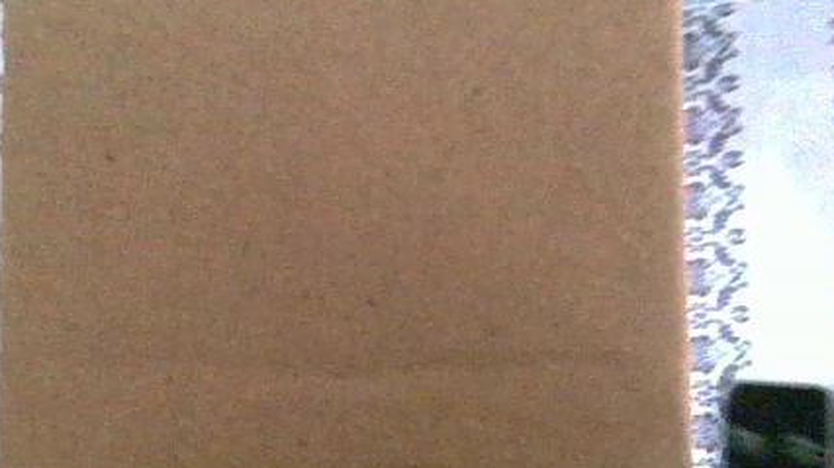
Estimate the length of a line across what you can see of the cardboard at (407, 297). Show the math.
Actual span ≈ 4.7 cm
Edge pixels: (2, 297), (682, 297)
Span in the image = 682 − 2 = 680 px
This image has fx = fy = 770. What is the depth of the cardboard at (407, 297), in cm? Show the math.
Distance from the camera = focal length × actual span / span in the image = 770 × 4.7 / 680 = 5.3 cm
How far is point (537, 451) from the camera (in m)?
0.051
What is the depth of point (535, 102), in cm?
5.2
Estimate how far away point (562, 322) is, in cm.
5.1
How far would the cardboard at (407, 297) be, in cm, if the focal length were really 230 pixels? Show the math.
Distance from the camera = focal length × actual span / span in the image = 230 × 4.7 / 680 = 1.6 cm
